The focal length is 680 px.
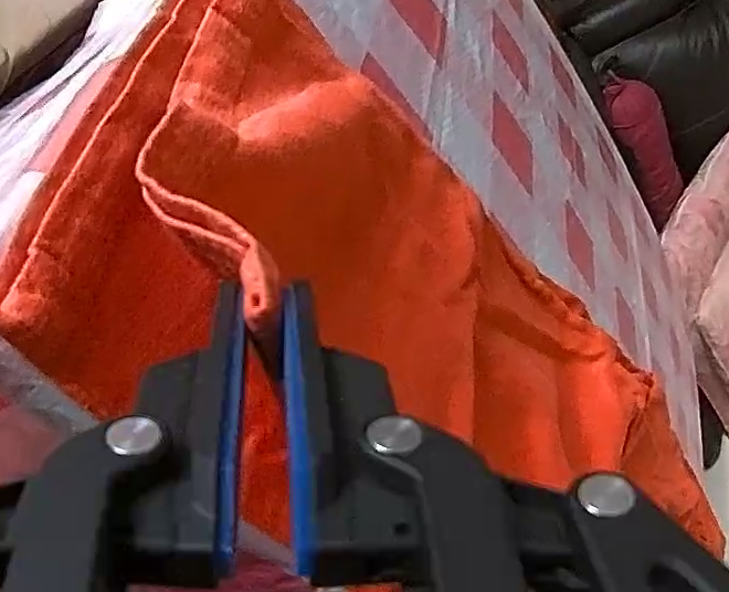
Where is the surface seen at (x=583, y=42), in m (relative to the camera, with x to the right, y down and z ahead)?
(0.492, -0.525, 1.367)

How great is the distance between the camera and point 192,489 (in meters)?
0.08

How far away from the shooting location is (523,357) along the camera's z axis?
13.13 inches

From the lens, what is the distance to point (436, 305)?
0.27 m

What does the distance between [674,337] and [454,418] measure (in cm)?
59.8

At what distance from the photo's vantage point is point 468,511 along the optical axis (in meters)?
0.07

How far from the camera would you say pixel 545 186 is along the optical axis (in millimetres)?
455

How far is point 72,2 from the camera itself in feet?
1.46

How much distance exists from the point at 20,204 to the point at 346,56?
0.561 feet

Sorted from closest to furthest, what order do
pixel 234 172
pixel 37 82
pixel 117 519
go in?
1. pixel 117 519
2. pixel 234 172
3. pixel 37 82

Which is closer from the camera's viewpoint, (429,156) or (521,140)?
(429,156)

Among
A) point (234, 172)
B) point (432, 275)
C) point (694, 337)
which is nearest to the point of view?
point (234, 172)

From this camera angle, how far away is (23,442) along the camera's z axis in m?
0.16

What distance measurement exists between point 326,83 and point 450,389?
12.4 centimetres

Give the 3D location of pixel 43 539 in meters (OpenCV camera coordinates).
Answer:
(-0.032, 0.027, 0.063)

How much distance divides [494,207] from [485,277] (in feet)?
0.23

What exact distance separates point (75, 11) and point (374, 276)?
0.36m

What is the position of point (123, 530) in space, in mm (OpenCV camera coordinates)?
(-26, 28, 72)

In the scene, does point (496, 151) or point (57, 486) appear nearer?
point (57, 486)

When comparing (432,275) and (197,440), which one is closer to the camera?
(197,440)

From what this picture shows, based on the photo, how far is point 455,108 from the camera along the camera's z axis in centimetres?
36.2

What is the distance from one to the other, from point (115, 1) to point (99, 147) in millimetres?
371

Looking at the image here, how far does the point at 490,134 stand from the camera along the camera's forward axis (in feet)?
1.30
